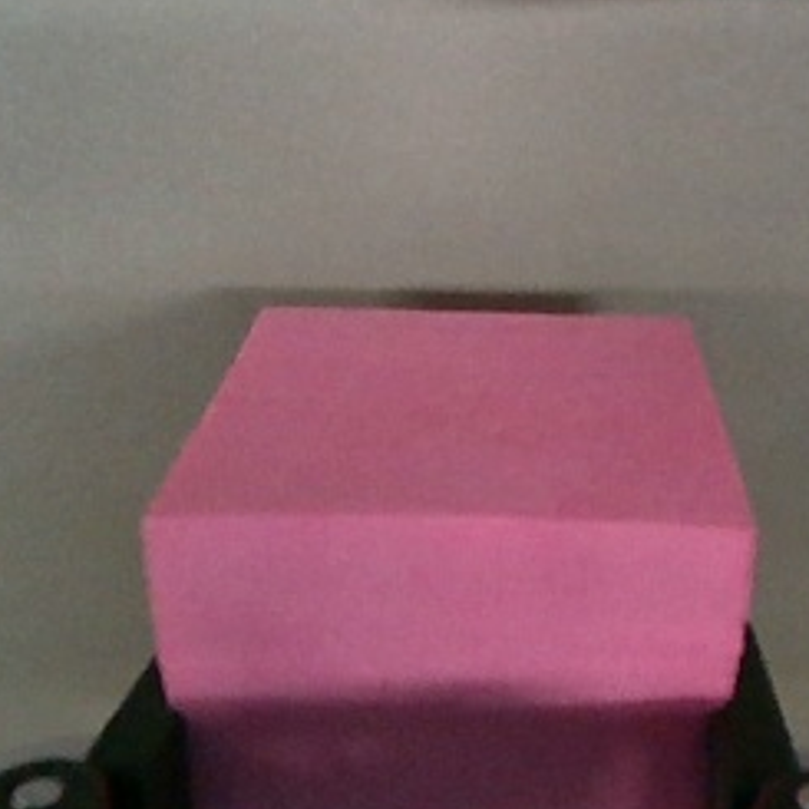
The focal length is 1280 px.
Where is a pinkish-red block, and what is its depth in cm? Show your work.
Pixel: (450, 543)
Edges: (160, 658), (738, 658)
Span in pixels = 738 − 160 = 578 px
True span ≈ 5.9 cm
Distance from the camera = focal length × true span ÷ span in pixels = 1280 × 5.9 ÷ 578 = 13.1 cm
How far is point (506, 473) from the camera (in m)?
0.14
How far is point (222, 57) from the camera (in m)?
0.19
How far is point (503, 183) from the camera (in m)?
0.20
